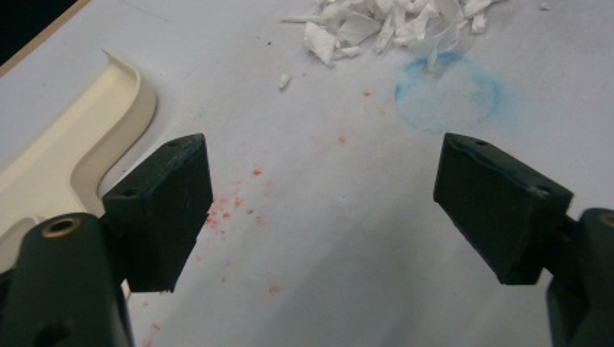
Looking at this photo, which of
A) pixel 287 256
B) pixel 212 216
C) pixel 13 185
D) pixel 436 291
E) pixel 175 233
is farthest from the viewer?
pixel 13 185

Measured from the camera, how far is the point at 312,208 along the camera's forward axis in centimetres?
14.2

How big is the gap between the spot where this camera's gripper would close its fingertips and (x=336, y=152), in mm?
45

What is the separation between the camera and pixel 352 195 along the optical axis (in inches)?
5.45

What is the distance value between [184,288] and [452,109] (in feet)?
0.483

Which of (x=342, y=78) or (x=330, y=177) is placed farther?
(x=342, y=78)

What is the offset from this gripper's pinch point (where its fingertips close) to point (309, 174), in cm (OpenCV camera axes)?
(-0.4, 0.5, 4.3)

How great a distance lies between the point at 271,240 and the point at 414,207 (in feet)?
0.208

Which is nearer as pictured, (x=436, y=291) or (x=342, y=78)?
(x=436, y=291)

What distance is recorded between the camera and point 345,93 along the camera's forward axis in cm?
16.7

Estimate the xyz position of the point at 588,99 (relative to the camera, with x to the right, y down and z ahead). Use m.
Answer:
(0.114, -0.030, 0.126)

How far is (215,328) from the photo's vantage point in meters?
0.130

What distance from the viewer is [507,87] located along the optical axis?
0.139m

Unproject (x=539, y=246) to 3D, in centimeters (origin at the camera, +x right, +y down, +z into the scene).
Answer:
(5.1, 1.6, 6.8)

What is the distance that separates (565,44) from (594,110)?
0.123ft

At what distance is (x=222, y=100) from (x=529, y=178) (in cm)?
16.9

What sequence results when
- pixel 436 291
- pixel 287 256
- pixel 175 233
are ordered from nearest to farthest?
1. pixel 175 233
2. pixel 436 291
3. pixel 287 256

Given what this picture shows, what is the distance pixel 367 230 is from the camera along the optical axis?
0.129 m

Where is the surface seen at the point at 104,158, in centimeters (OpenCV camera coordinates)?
(-12.3, -0.9, 19.0)

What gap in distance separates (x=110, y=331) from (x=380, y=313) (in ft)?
0.301

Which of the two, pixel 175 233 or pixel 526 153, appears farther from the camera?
pixel 526 153

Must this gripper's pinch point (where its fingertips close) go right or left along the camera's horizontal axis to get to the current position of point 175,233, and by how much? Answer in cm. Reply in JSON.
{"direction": "left", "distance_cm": 3.9}

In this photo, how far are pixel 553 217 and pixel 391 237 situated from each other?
6.5 cm

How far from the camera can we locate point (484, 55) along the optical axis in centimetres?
15.1

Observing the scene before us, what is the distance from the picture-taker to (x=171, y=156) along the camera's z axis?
89mm

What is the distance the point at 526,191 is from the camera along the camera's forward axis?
0.218ft

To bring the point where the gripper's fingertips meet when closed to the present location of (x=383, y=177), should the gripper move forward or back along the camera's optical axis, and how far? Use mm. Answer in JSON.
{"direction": "forward", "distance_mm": 31}
